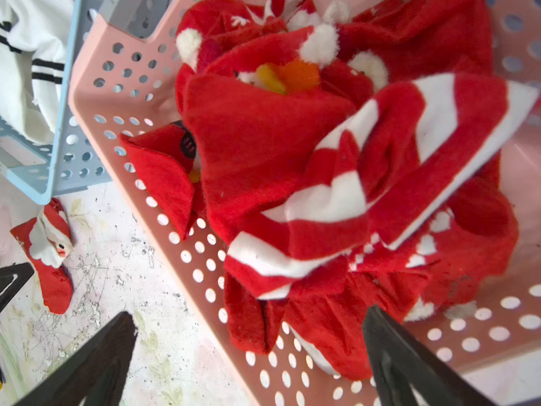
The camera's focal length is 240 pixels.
How far to the left or right of where the gripper is pointing is the Santa sock at (42, 236)? Use cm. No need to be exact. Just the number. Count right as positive. -28
What's the forward offset of the Santa sock at (42, 236) from the fingertips along the tool axis? Use cm. No need to be exact. Just the number. 20
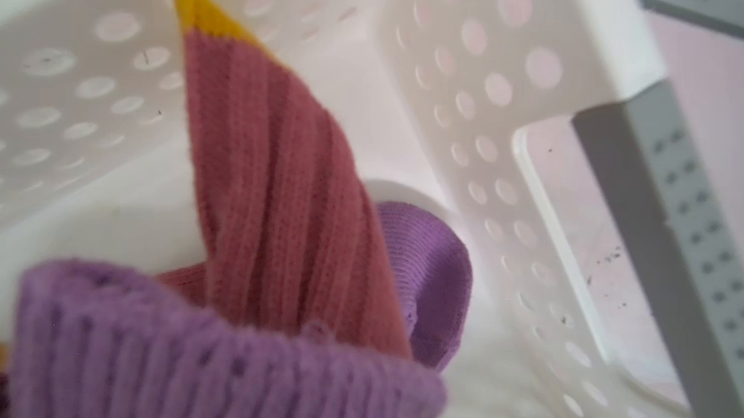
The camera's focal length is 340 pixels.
How far to the left or right of where the gripper is pointing is the white basket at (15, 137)? Use cm. No need to be exact. Just the number. Positive means right. -8
What's the forward offset of the white basket from the fingertips along the tool axis? Use cm. No need to be exact. Just the number. 2
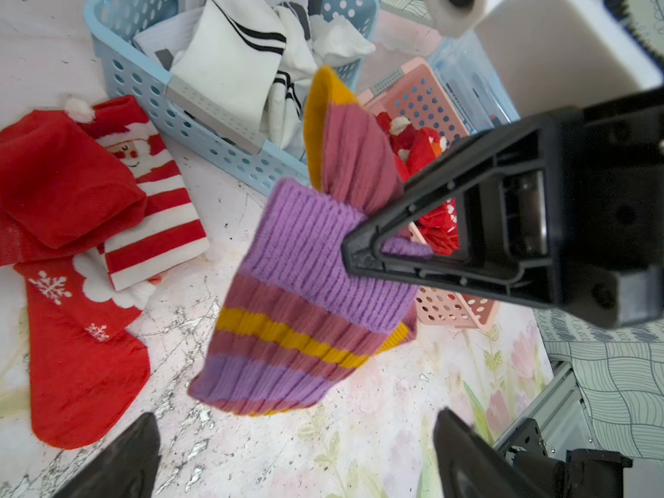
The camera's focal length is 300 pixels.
What's the forward offset of the blue basket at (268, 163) from the fingertips along the tool axis? Use cm. No need to be exact. Just the number. 22
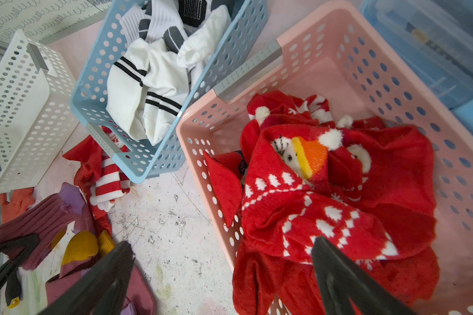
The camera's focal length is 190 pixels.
What's the forward offset of the pink basket at (341, 64) from the fingertips along the tool axis? Use cm. No need to be exact. Just the number. 18
